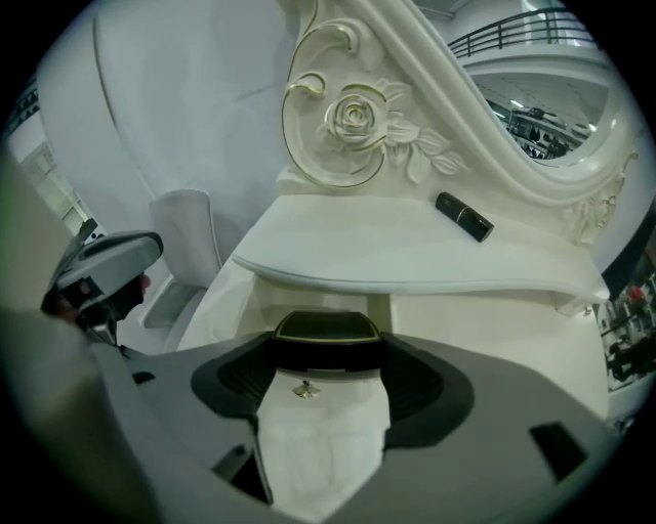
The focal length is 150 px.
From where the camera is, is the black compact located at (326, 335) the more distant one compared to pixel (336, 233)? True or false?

False

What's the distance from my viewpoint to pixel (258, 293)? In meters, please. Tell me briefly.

The depth of pixel (258, 293) is 0.160 meters.

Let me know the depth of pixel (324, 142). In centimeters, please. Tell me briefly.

The estimated depth of pixel (324, 142) from the camera is 14.8 centimeters.

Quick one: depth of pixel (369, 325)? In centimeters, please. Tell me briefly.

The z-distance from the camera to pixel (369, 325) is 9.2 centimeters.

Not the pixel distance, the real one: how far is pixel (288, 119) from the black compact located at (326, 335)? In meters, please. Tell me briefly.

Measured point to point, pixel (288, 119) and the black compact located at (326, 335) are 0.207 meters apart.

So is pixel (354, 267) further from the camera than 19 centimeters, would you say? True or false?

False

